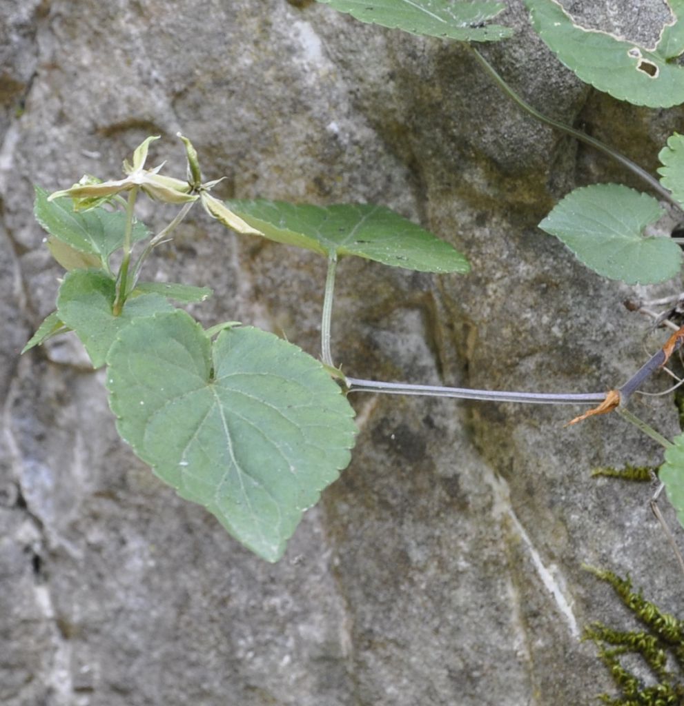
Tell me how wide the green leaf at pixel x=232, y=422 is. I need it in cm. Answer: ~3.6 cm
which is nearer, the green moss clump at pixel x=627, y=473 or the viola plant at pixel x=221, y=372 Answer: the viola plant
Work out how long the green moss clump at pixel x=627, y=473 is. I need it in cm. Answer: ~1.1 cm
